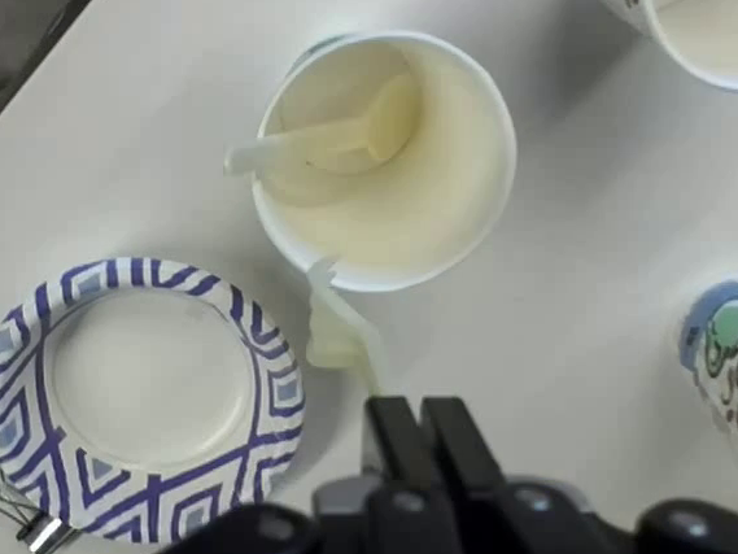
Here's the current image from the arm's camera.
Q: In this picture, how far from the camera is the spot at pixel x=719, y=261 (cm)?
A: Approximately 48.3 centimetres.
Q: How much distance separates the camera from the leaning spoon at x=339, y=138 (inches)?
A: Around 15.1 inches.
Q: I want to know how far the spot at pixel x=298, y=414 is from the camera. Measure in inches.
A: I'd say 17.4 inches.
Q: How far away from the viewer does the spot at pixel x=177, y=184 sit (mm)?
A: Depth: 431 millimetres.
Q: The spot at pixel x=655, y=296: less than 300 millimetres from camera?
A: nope
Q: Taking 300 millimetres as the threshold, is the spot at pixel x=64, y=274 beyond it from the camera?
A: yep
